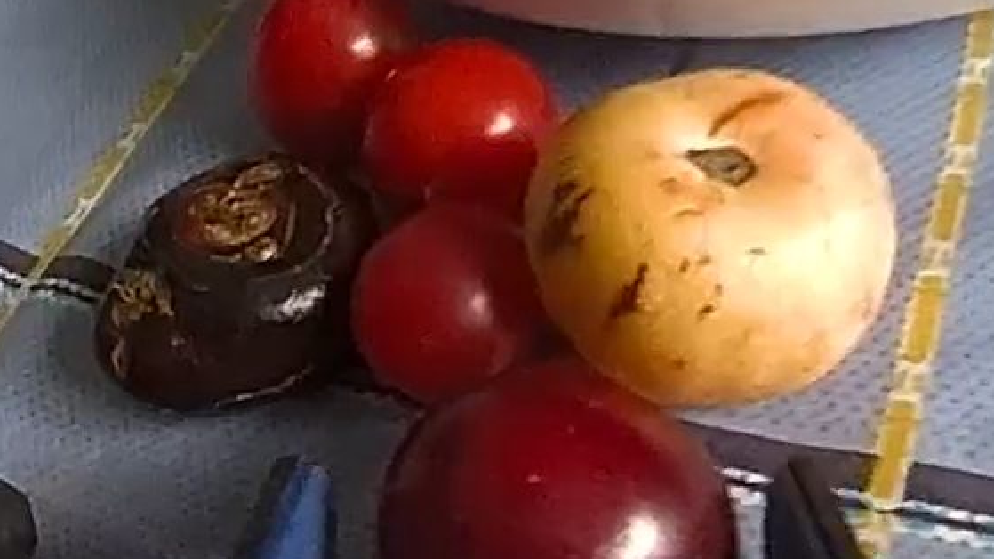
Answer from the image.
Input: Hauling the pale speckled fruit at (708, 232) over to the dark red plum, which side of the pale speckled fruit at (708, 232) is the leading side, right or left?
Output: left
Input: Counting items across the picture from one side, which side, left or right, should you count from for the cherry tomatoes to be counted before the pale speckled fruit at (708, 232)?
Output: left
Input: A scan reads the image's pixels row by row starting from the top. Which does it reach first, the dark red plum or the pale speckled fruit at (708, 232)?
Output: the pale speckled fruit
